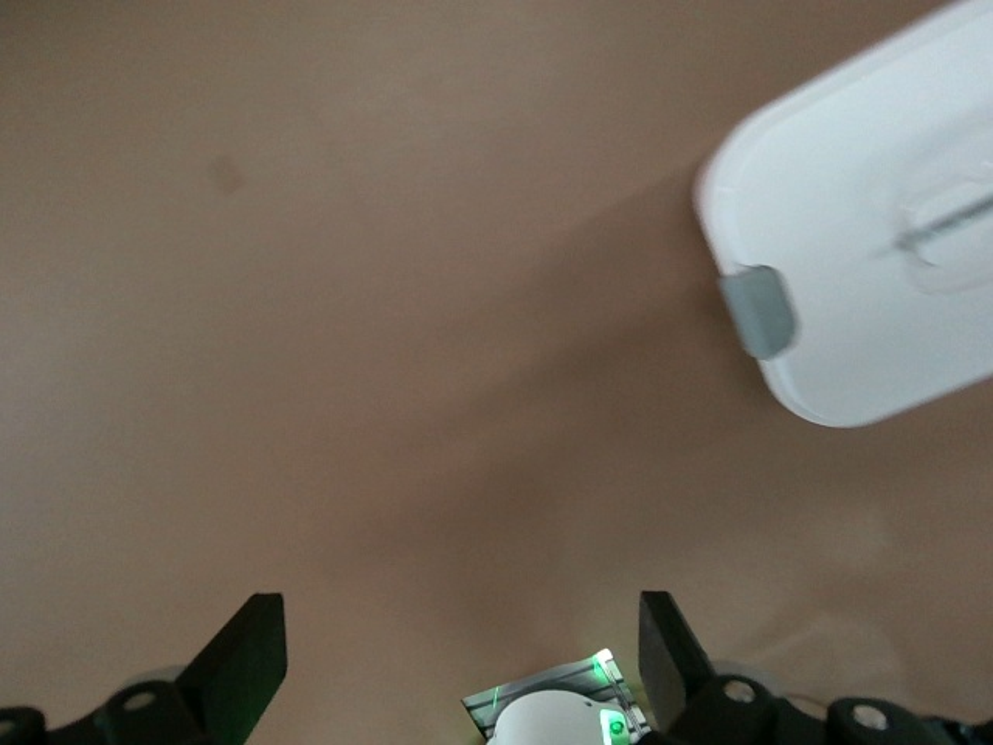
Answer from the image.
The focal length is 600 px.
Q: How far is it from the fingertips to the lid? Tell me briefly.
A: Straight-line range from the fingertips to the lid: 0.365 m.
